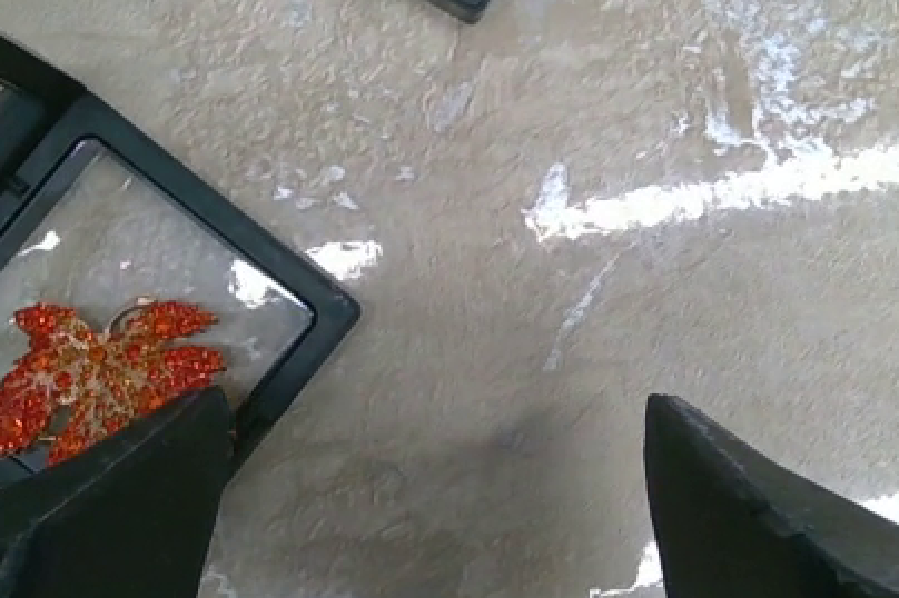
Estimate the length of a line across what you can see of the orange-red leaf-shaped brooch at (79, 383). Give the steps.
Real size ≈ 3.7 cm
Edges: (0, 385), (211, 381)
Size in the image = √((211 − 0)² + (385 − 381)²) = 211 px
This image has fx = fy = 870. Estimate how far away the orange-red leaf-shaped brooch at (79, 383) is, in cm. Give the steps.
Depth = focal length × real size / size in the image = 870 × 3.7 / 211 = 15.3 cm
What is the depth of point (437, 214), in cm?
17.6
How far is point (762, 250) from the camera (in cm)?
17.9
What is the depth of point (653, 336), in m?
0.178
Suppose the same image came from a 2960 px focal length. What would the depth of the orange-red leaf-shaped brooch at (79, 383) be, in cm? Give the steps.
Depth = focal length × real size / size in the image = 2960 × 3.7 / 211 = 51.9 cm
